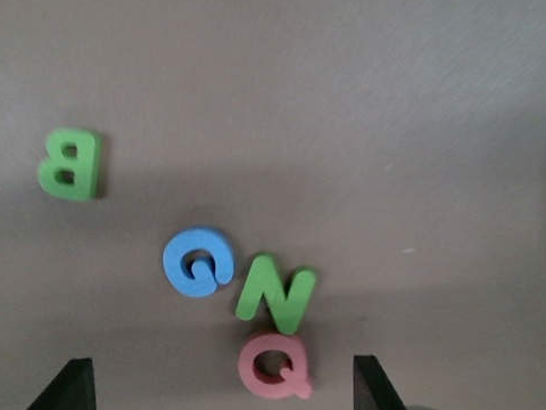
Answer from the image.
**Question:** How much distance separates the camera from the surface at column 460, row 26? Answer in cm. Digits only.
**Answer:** 19.1

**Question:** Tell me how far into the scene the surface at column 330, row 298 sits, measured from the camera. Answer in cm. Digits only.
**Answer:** 20.8

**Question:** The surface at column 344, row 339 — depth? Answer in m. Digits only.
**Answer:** 0.211

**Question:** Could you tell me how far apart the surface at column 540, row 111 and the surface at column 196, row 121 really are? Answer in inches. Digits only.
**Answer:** 5.9

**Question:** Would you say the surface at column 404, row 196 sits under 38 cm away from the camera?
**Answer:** yes

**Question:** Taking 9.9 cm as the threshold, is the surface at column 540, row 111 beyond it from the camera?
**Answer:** yes

